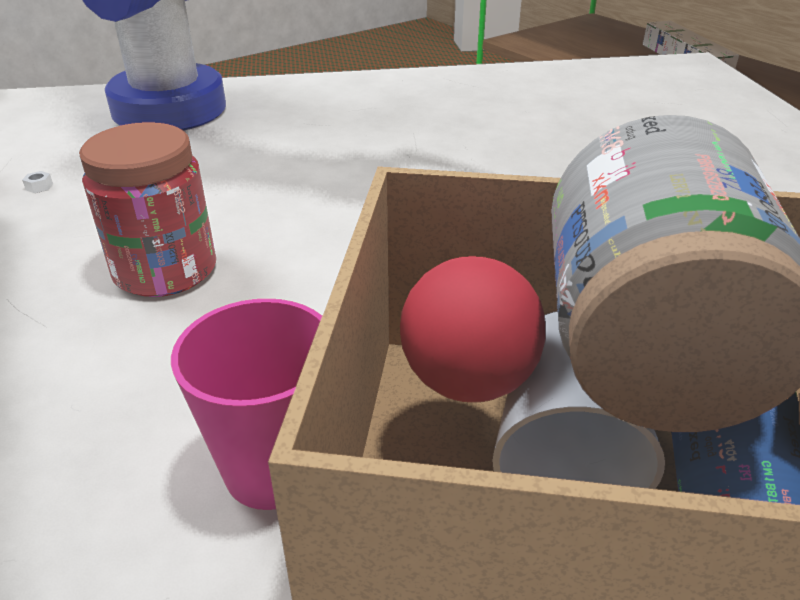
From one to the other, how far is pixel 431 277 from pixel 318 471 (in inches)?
4.85

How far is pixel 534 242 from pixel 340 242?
0.20 metres

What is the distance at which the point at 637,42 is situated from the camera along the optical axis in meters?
1.24

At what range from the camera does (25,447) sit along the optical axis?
37.4 cm

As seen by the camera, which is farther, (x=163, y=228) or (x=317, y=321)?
(x=163, y=228)

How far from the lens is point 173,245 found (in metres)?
0.46

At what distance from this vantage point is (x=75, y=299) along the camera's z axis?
18.83 inches

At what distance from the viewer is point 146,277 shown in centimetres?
46.3

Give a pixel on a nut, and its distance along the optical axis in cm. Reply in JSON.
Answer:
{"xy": [37, 182], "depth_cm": 59.5}

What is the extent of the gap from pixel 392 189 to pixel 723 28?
242.1cm

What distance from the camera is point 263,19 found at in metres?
3.06

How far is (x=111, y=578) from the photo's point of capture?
31.3 centimetres

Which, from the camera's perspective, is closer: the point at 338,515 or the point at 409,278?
the point at 338,515

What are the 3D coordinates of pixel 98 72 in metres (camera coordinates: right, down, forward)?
(-1.177, -0.888, 2.757)

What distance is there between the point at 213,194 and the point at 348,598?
0.42m

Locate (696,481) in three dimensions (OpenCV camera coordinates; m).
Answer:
(0.121, 0.074, 0.288)

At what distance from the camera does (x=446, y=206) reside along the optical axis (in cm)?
37.3

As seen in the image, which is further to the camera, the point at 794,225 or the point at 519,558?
the point at 794,225
